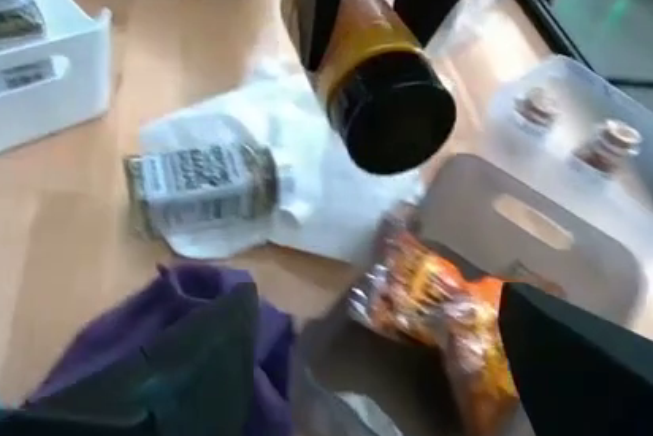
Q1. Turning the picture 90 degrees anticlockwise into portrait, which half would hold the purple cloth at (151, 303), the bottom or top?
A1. bottom

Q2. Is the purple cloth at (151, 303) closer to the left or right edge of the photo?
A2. left

